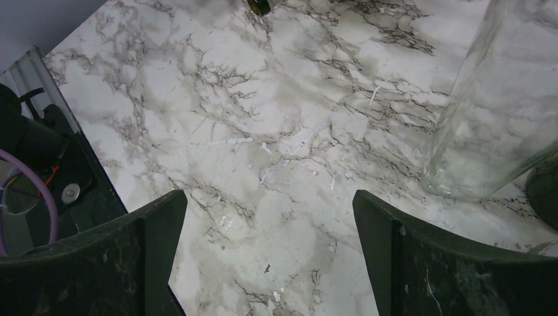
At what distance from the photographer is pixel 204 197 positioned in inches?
12.80

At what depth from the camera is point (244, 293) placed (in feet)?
0.899

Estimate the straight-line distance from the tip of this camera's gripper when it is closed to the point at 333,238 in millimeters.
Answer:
143

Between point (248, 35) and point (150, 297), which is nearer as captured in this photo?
point (150, 297)

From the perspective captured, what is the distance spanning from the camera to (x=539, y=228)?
22.6 centimetres

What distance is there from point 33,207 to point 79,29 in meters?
0.347

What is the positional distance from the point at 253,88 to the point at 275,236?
18.6cm

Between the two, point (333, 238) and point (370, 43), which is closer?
point (333, 238)

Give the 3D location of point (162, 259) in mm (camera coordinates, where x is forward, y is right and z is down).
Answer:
(119, -50, 42)

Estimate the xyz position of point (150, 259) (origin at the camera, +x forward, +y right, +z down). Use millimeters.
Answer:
(107, -49, 38)

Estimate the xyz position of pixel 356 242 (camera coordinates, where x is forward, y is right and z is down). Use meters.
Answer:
(0.262, 0.069, 0.076)

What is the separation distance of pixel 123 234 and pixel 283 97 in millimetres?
277

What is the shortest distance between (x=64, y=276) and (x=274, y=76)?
12.78 inches

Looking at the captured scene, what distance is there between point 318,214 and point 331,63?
0.181 m

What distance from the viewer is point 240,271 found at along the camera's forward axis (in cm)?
28.3

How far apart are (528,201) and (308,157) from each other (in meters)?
0.193

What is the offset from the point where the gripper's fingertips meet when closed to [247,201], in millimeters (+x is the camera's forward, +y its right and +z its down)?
(159, -30, 26)

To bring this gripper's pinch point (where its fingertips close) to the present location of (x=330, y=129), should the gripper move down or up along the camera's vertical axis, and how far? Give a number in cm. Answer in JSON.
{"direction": "up", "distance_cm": 5.2}

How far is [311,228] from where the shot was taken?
278mm

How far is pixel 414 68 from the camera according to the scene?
30.8cm

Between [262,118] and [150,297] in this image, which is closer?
[150,297]

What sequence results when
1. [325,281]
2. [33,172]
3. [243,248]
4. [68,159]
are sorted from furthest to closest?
[68,159]
[33,172]
[243,248]
[325,281]

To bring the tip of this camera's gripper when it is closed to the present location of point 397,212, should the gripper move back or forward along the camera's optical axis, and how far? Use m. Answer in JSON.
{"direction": "back", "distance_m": 0.040}

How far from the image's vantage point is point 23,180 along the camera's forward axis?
423mm

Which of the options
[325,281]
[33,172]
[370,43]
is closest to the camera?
[325,281]

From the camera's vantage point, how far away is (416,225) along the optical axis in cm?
9.3

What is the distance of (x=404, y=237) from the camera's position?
89 mm
